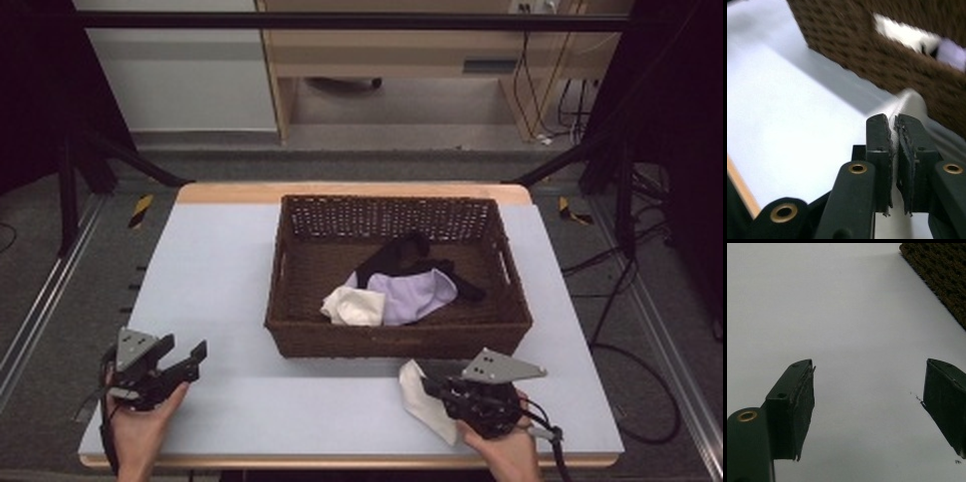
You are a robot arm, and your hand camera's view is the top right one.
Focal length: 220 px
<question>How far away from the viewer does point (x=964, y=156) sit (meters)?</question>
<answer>0.159m</answer>
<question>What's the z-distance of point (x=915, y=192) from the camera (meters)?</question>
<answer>0.074m</answer>
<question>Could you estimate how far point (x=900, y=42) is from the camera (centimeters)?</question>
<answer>16.5cm</answer>
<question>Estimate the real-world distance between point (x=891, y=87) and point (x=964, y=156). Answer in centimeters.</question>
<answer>8.9cm</answer>
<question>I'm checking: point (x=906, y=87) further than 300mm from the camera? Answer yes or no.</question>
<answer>No</answer>
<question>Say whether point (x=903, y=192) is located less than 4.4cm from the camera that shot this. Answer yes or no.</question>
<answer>No</answer>
